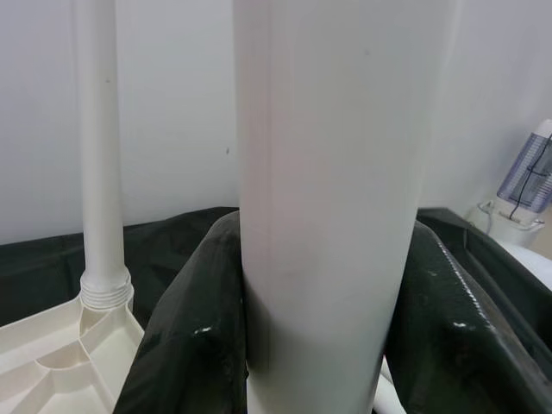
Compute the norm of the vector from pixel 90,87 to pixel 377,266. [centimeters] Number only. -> 31.1
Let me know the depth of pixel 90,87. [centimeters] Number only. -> 29.2
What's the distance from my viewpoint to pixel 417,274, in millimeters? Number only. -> 65
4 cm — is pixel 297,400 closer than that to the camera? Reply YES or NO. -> NO
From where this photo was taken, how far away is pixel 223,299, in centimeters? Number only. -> 6.2
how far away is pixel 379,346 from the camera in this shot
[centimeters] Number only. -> 7.0
